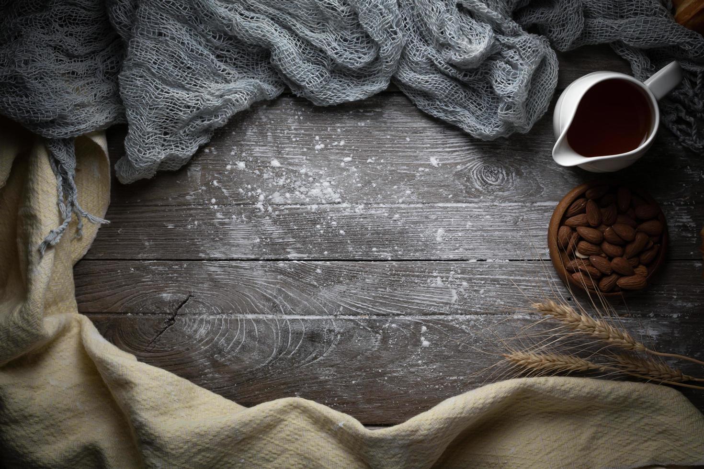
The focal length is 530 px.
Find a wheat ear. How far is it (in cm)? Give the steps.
Location: (551, 362)
Endpoints: (502, 356), (603, 367)
Span in pixels = sqrt((603 - 502)^2 + (367 - 356)^2) = 102 px
Actual span: about 9.0 cm
Depth = focal length * actual span / span in pixels = 530 * 9.0 / 102 = 46.8 cm
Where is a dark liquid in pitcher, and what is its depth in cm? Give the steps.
Location: (610, 119)
Endpoints: (572, 148), (645, 94)
Span in pixels = sqrt((645 - 572)^2 + (148 - 94)^2) = 91 px
Actual span: about 8.0 cm
Depth = focal length * actual span / span in pixels = 530 * 8.0 / 91 = 46.6 cm
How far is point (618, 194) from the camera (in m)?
0.489
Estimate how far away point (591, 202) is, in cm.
48.5
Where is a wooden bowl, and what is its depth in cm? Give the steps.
Location: (562, 255)
Endpoints: (548, 237), (667, 237)
Span in pixels = 667 - 548 = 119 px
Actual span: about 11.0 cm
Depth = focal length * actual span / span in pixels = 530 * 11.0 / 119 = 49.0 cm
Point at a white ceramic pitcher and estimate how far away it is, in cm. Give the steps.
Location: (573, 101)
Endpoints: (552, 154), (681, 69)
Span in pixels = sqrt((681 - 552)^2 + (154 - 69)^2) = 154 px
Actual span: about 13.3 cm
Depth = focal length * actual span / span in pixels = 530 * 13.3 / 154 = 45.8 cm
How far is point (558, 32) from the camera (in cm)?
49.4
